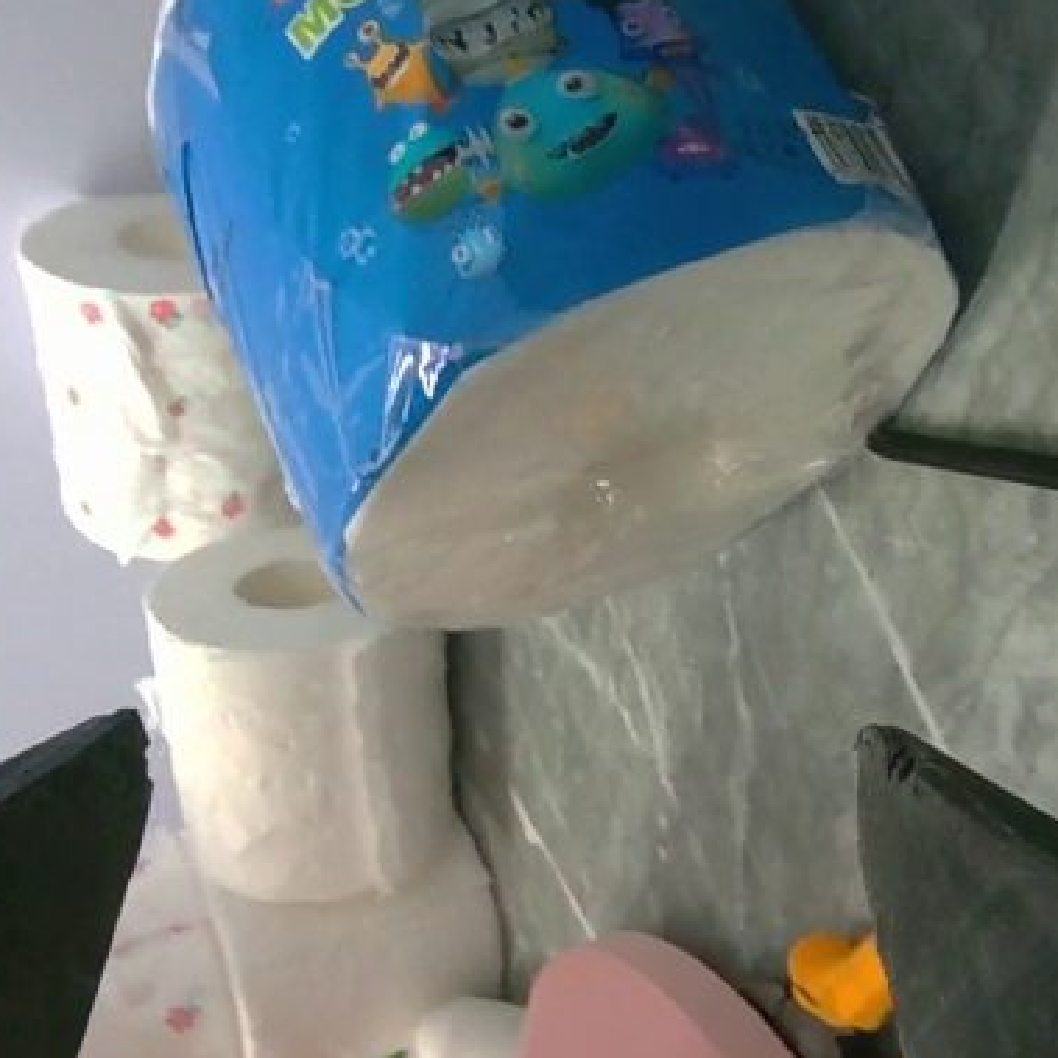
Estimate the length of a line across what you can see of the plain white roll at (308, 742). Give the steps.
Physical span ≈ 13.6 cm
Edge pixels: (283, 529), (327, 900)
Span in the image = sqrt((327 - 283)^2 + (900 - 529)^2) = 374 px
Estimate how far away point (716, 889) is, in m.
0.32
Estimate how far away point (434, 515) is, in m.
0.18
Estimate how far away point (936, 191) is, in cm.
20.0
